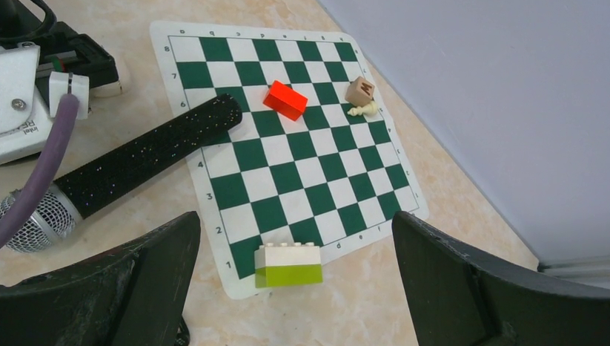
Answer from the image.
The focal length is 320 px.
Between the spot at (568, 89) and the spot at (192, 175), the lens is nearest to the spot at (192, 175).
Measured in 3D, the distance from the spot at (351, 155) to the spot at (192, 175) is 22.4 cm.
Going straight from the spot at (120, 256) to the spot at (424, 278) covers 9.7 cm.
Between the spot at (424, 278) and the spot at (351, 155), the one lying at greater depth is the spot at (351, 155).
Between the spot at (120, 256) and the spot at (210, 165), the object deeper in the scene is the spot at (210, 165).
Looking through the camera, the spot at (403, 64) is about 55.3 cm away.
A string stretched from the spot at (568, 89) to the spot at (210, 165) would measure 49.2 cm.
